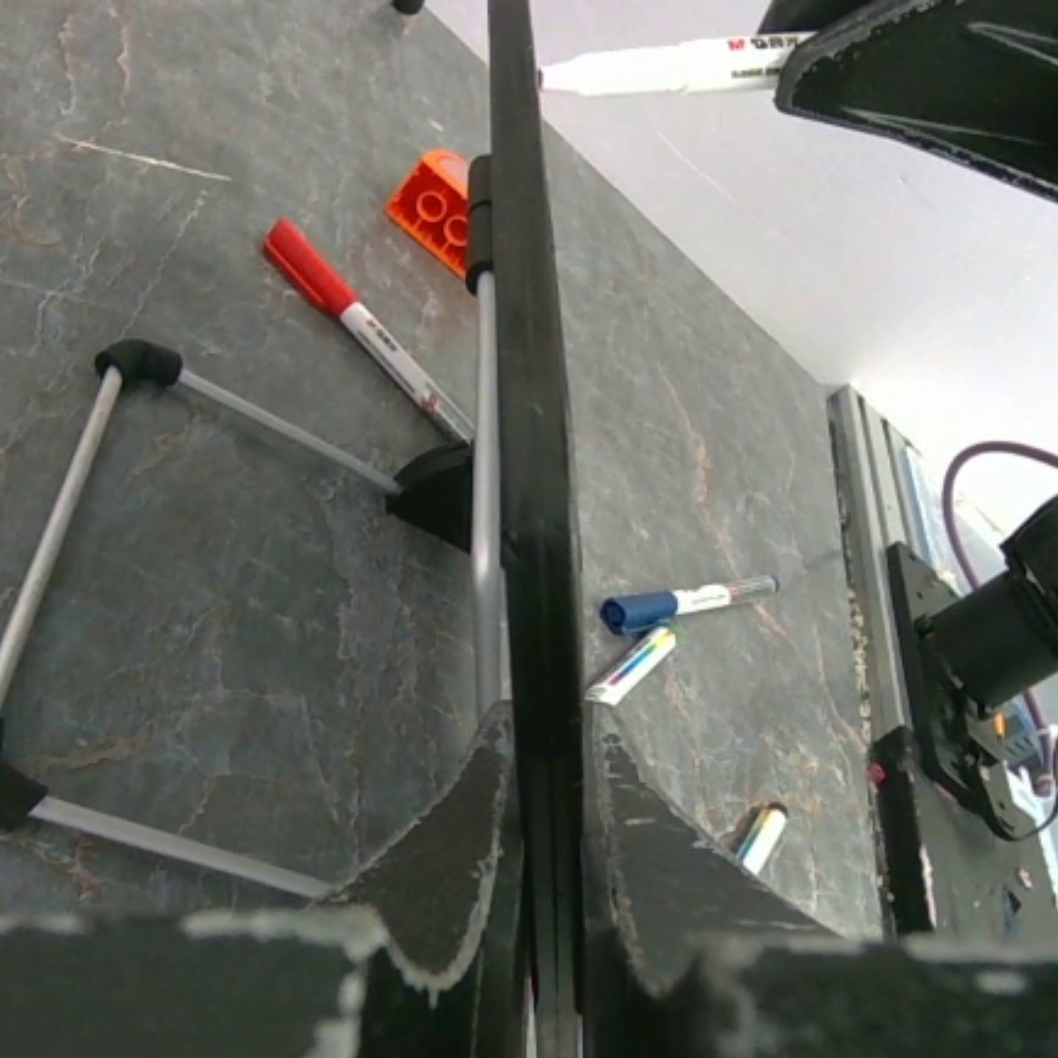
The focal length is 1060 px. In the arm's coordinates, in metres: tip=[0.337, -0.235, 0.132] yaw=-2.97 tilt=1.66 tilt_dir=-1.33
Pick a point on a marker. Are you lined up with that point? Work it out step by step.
Marker: pixel (725, 62)
Where the gripper would land if lowered straight down: (193, 1023)
Offset right in the image ≈ -0.004 m
Offset up in the image ≈ 0.127 m
Image right, in the arm's axes = (cos(yaw), sin(yaw)) = (cos(-2.97), sin(-2.97)) = (-0.985, -0.171)
Image up, in the arm's axes = (-sin(yaw), cos(yaw)) = (0.171, -0.985)
Move = offset right * image right + offset up * image up = -0.004 * (-0.985, -0.171) + 0.127 * (0.171, -0.985) = (0.026, -0.124) m
Goal = tip + move = (0.337, -0.235) + (0.026, -0.124) = (0.363, -0.359) m
Distance to move = sqrt(0.026^2 + (-0.124)^2) = 0.127 m
Lined up (within 0.02 m)? 0.127 >= 0.02, so no
